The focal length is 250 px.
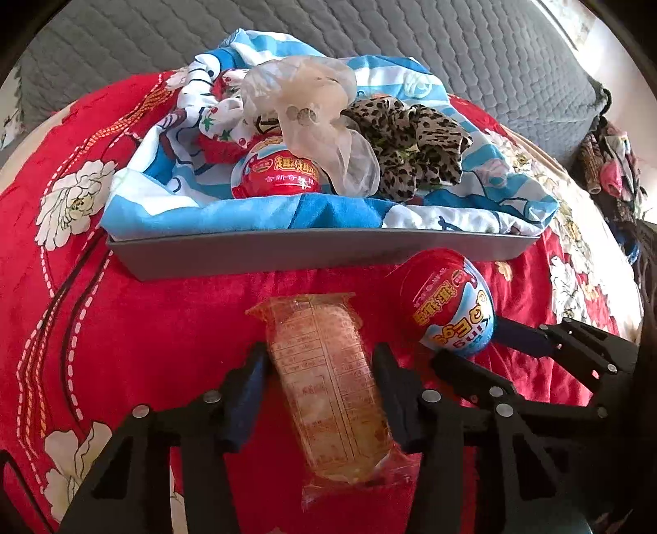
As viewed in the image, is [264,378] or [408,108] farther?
[408,108]

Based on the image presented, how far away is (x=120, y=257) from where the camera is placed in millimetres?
99

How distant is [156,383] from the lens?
99 millimetres

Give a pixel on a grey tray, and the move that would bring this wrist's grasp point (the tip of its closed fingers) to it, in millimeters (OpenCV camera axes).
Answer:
(311,255), offset (-6, -47, 0)

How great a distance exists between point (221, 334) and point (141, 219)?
67 mm

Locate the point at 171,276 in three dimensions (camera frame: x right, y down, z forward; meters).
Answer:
(-0.084, -0.002, 0.122)

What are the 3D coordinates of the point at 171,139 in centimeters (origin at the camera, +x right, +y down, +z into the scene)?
(-10.7, -9.7, 13.5)

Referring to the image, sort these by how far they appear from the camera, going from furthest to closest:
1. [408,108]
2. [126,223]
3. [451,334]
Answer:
[408,108]
[451,334]
[126,223]

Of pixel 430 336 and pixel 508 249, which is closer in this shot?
pixel 430 336

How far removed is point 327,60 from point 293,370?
5.83 inches

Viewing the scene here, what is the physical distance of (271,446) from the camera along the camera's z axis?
0.320 feet

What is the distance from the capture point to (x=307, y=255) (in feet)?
0.428

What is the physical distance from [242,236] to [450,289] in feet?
0.313

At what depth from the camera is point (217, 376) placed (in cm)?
10.9

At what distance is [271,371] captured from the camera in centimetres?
10.9

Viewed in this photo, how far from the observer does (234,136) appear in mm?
146

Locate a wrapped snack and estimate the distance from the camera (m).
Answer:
(328, 377), 0.096 m

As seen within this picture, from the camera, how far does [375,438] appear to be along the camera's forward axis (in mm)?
84

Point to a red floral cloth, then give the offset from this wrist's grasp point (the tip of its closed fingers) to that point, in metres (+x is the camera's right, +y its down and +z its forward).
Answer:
[122, 328], offset (-0.108, -0.008, -0.027)

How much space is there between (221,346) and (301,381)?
46 mm
